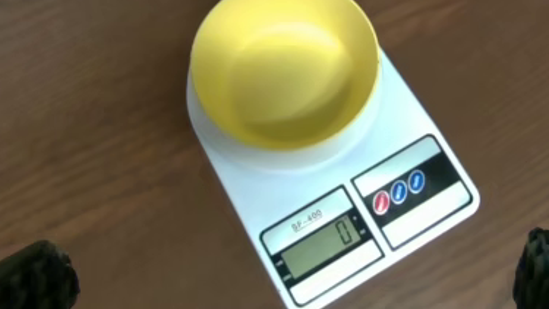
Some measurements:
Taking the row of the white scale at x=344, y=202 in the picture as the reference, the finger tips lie below it.
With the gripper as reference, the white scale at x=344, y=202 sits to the right.
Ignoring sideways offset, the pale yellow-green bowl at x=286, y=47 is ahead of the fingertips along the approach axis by 254 millimeters.
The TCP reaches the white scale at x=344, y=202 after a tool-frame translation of 34 millimeters to the right, 135 millimeters down and 191 millimeters forward.
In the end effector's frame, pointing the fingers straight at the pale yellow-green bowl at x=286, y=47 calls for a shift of 6 millimeters to the left and 46 millimeters down.
